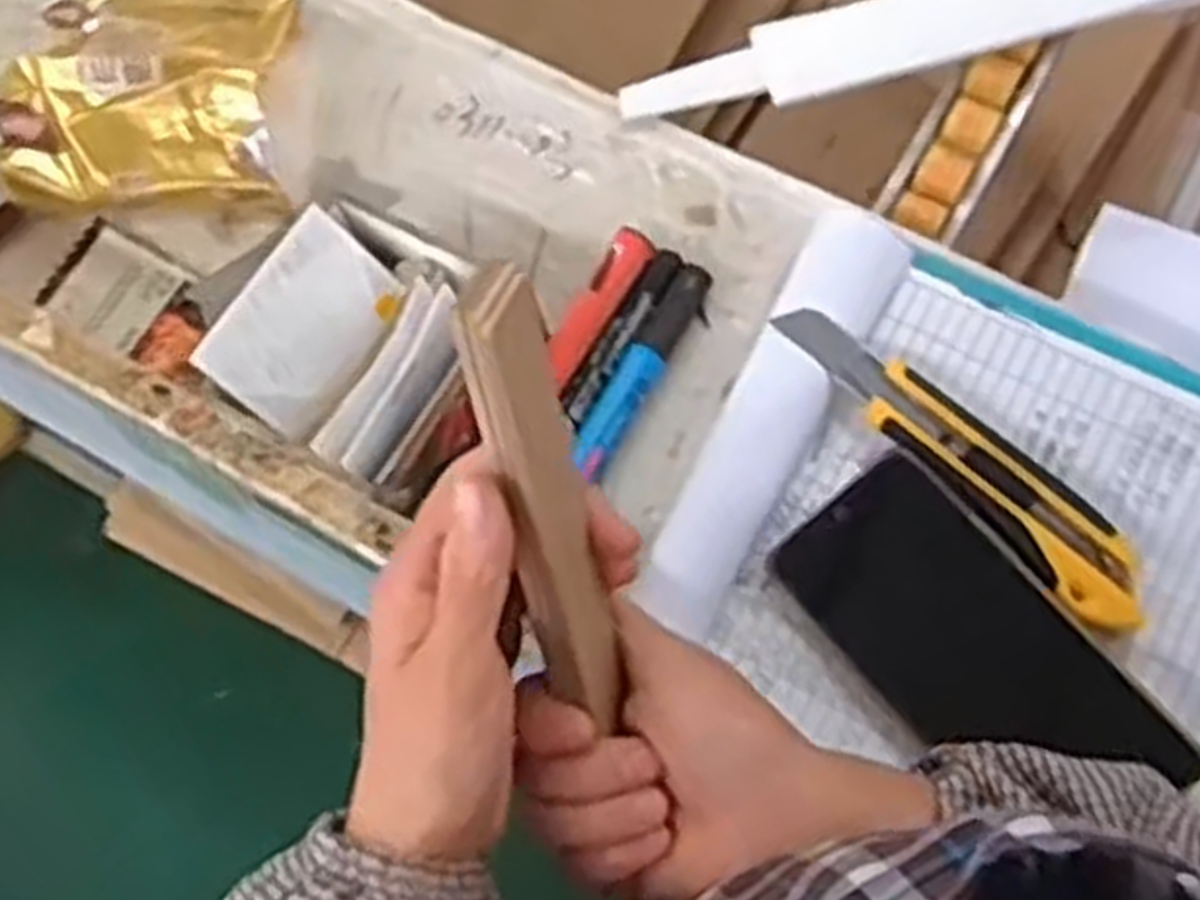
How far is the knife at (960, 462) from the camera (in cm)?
59.5
